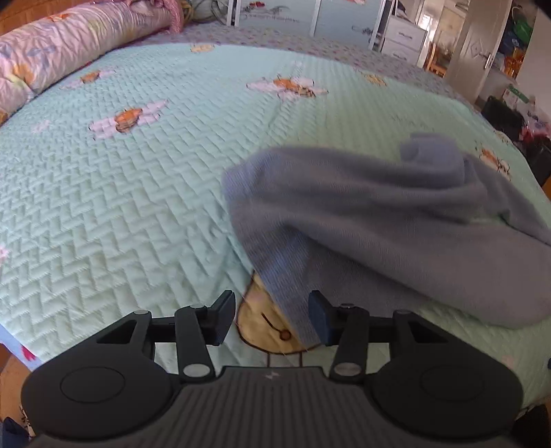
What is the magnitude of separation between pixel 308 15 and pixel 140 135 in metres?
2.240

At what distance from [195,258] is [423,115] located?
0.655m

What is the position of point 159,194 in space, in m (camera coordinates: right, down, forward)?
(-0.118, -0.042, 0.253)

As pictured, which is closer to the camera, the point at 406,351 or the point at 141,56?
the point at 406,351

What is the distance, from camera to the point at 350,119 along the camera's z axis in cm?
42.3

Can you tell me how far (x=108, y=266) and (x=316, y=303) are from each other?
0.180 metres

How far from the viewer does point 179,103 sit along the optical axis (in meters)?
0.394

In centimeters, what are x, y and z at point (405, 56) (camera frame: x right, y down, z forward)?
(124.1, -163.7, 170.4)

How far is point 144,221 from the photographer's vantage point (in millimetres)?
228

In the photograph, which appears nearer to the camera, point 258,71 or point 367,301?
point 367,301

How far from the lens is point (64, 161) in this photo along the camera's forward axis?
0.275 meters

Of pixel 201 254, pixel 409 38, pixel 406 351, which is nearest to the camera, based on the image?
pixel 406 351

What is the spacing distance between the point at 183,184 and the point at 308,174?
5.66 inches

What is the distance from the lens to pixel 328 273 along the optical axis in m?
0.182

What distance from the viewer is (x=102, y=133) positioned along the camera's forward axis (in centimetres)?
32.4

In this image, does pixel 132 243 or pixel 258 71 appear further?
pixel 258 71

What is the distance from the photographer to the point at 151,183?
0.261 metres

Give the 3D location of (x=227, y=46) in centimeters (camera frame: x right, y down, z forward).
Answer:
(-15.0, -64.6, 70.7)

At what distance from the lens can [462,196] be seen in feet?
0.639

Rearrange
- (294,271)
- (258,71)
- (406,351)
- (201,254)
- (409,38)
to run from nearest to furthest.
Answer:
(406,351) → (294,271) → (201,254) → (258,71) → (409,38)

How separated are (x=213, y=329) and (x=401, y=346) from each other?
6.8 centimetres

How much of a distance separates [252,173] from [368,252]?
10.8 cm

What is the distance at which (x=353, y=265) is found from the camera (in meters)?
0.187
